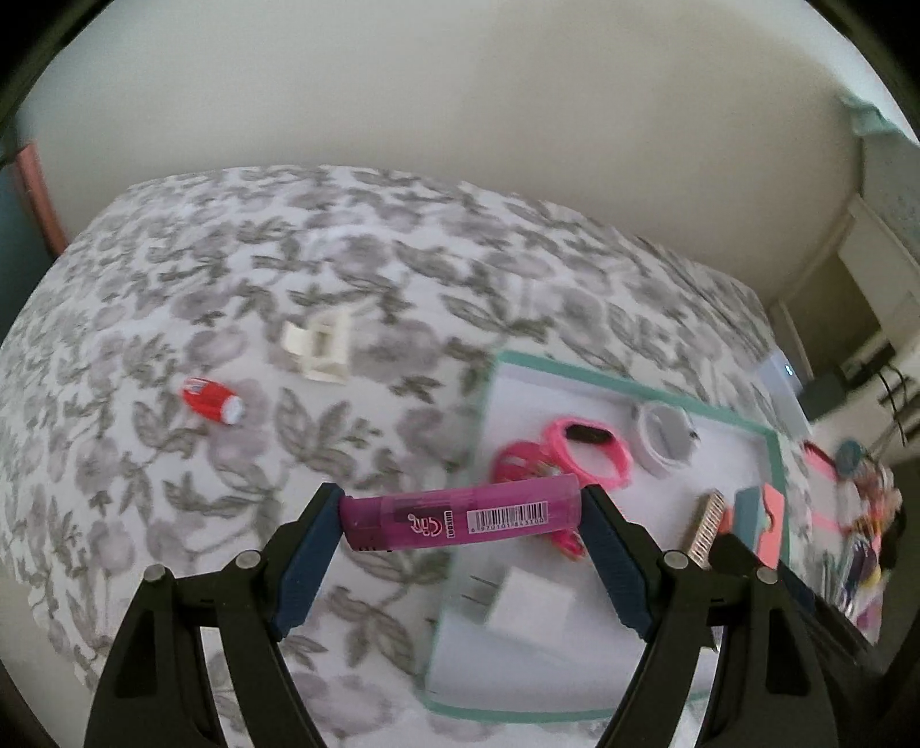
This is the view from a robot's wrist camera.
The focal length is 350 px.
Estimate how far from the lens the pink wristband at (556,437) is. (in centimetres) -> Around 22.2 cm
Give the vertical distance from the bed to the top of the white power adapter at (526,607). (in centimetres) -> Around 3.0 cm
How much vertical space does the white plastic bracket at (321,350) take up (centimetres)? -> Around 2.9 cm
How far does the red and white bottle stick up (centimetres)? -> Around 1.8 cm
